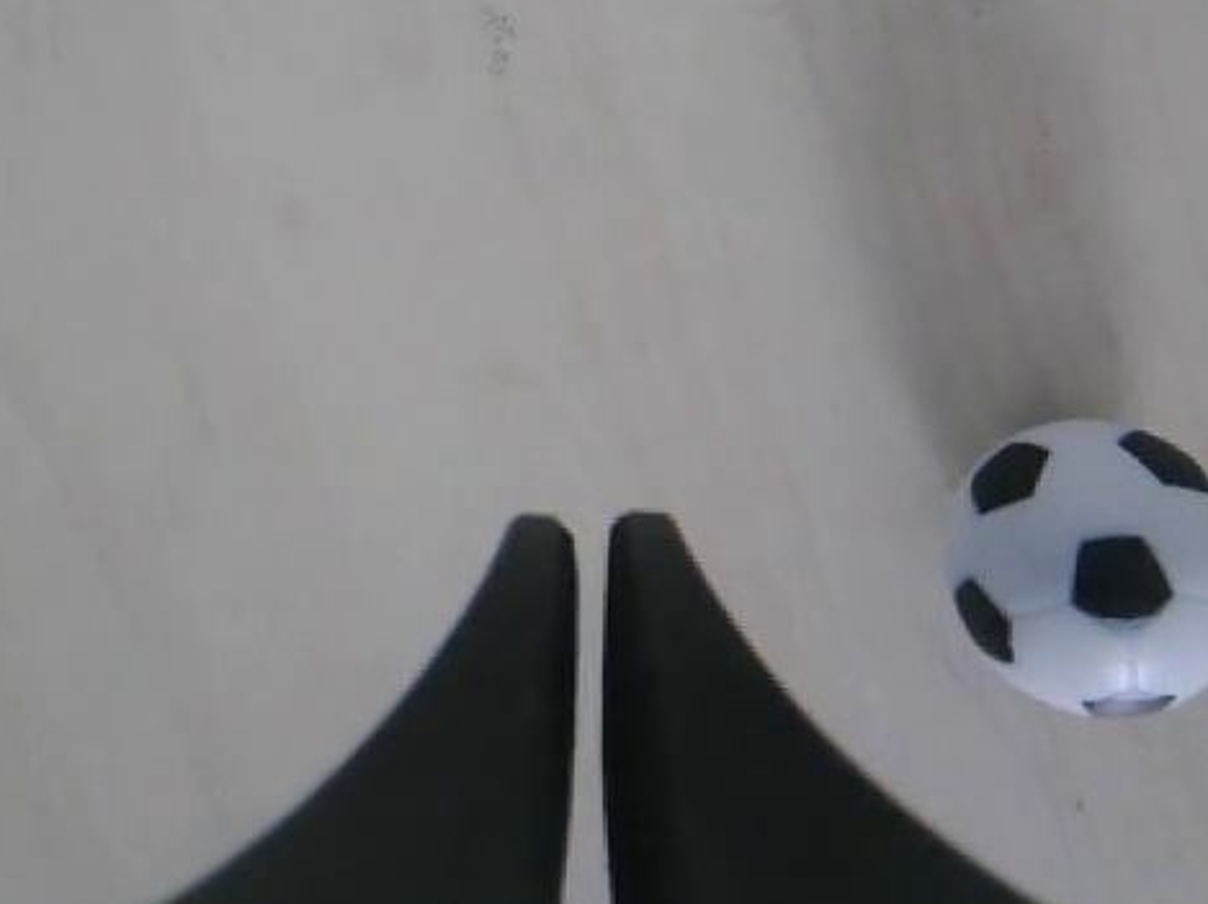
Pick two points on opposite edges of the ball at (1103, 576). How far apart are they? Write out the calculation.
True span ≈ 3.4 cm
Opposite edges: (1103, 421), (1103, 717)
Span in pixels = 717 − 421 = 296 px
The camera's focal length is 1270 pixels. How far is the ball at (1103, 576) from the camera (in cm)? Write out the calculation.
Distance = focal length × true span ÷ span in pixels = 1270 × 3.4 ÷ 296 = 14.6 cm
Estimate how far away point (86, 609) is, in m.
0.19
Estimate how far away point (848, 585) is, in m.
0.18
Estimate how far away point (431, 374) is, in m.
0.18
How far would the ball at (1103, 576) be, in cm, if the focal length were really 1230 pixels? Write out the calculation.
Distance = focal length × true span ÷ span in pixels = 1230 × 3.4 ÷ 296 = 14.1 cm
